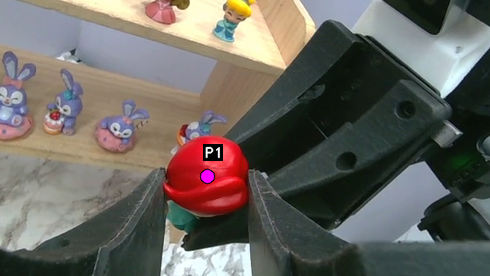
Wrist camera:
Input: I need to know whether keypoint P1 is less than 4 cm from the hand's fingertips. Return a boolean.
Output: true
